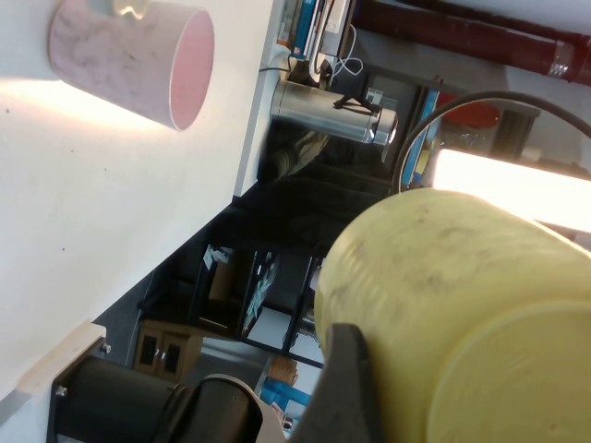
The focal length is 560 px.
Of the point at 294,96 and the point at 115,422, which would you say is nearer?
the point at 115,422

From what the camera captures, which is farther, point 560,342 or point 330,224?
point 330,224

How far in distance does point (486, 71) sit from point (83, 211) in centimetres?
228.0

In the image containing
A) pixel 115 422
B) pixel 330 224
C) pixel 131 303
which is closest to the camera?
pixel 115 422

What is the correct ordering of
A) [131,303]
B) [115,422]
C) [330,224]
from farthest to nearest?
[131,303] > [330,224] > [115,422]

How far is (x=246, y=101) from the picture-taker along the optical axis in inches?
32.75

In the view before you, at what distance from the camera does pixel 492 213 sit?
13.0 centimetres

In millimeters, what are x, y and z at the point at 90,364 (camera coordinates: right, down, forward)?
(-164, 110, 457)

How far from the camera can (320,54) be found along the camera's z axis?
3.308 ft

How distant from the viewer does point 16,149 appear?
12.86 inches

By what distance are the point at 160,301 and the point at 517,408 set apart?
7.597 ft

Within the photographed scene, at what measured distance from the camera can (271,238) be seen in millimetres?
1634

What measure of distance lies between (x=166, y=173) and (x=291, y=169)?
1.703 feet

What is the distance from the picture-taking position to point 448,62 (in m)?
2.384

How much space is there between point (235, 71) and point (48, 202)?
42.2cm

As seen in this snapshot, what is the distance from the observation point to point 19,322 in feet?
1.244

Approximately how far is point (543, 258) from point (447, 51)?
2.473 m

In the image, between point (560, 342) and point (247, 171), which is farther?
point (247, 171)

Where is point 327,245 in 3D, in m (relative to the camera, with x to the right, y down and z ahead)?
(0.103, 0.047, 1.608)

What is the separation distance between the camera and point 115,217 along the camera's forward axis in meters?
0.483

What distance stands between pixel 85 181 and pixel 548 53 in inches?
90.93

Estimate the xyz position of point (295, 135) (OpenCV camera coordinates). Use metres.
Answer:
(0.006, -0.179, 1.063)

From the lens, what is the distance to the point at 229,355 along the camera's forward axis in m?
2.612
